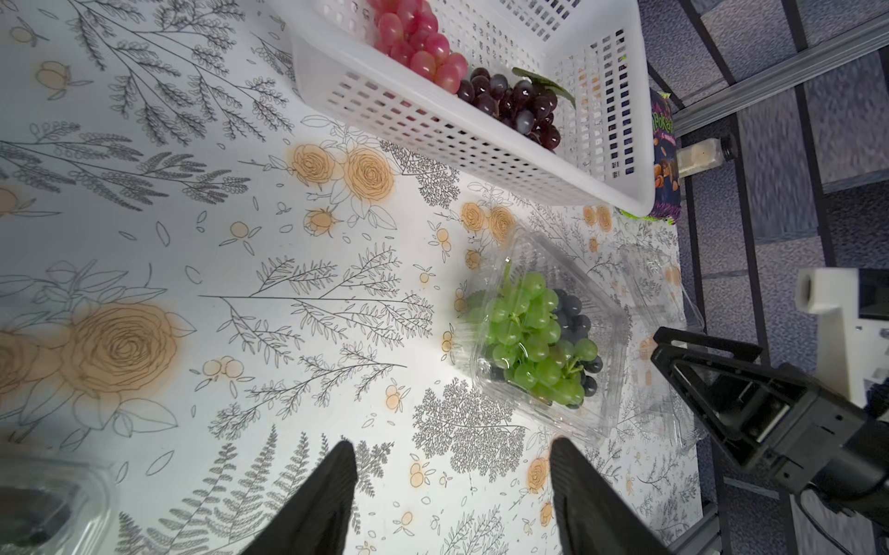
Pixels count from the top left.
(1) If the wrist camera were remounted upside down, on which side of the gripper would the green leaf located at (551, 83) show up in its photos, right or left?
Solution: Left.
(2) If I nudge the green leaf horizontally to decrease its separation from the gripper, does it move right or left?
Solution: Left.
